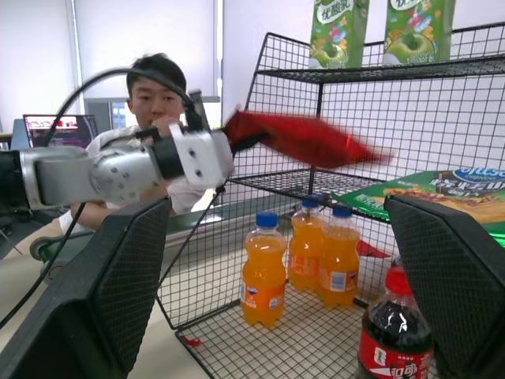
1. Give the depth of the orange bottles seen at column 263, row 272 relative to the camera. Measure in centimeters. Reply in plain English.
Seen from the camera, the orange bottles seen at column 263, row 272 lies at a depth of 41.3 cm.
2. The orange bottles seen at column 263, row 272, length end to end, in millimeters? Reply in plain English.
A ruler laid along the orange bottles seen at column 263, row 272 would read about 157 mm.
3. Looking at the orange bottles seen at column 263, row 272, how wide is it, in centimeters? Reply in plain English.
Side to side, the width of the orange bottles seen at column 263, row 272 is about 5.7 cm.
